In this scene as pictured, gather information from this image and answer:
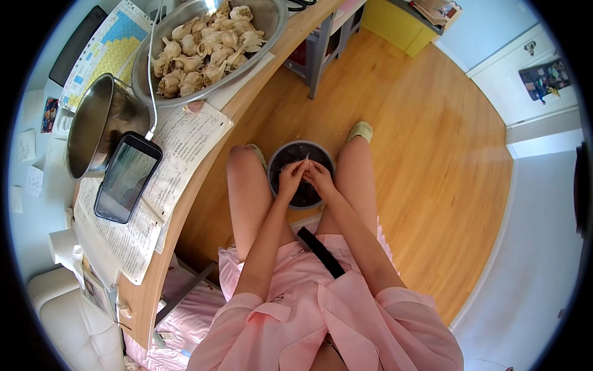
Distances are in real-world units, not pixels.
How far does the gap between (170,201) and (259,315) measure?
22.9 centimetres

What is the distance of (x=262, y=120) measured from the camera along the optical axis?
1008 millimetres

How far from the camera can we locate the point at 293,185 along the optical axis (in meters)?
0.525

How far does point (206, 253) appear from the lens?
98.4cm

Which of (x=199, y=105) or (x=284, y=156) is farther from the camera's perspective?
(x=284, y=156)

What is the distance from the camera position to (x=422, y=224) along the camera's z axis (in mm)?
1006

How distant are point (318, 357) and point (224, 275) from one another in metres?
0.492

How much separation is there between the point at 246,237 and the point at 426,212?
43.03 inches

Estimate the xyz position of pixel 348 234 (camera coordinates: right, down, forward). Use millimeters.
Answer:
(113, 106, 424)

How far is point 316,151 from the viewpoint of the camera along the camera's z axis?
29.16 inches

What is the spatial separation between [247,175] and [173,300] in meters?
0.611

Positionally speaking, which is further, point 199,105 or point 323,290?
point 323,290

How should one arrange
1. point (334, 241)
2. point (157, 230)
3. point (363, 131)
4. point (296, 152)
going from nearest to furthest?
point (157, 230) → point (334, 241) → point (296, 152) → point (363, 131)

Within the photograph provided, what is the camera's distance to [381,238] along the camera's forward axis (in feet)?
2.080

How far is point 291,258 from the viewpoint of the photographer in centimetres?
47.1

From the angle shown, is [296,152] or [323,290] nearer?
[323,290]

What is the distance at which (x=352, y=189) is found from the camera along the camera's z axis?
510 millimetres

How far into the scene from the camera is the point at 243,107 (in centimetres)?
27.8

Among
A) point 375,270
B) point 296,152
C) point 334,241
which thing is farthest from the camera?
point 296,152

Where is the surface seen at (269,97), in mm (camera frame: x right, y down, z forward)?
(-174, -527, 1003)

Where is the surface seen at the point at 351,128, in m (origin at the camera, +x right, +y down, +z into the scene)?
(0.295, -0.343, 1.013)

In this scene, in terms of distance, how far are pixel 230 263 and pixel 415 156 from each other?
3.753ft

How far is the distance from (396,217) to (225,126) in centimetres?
104.9
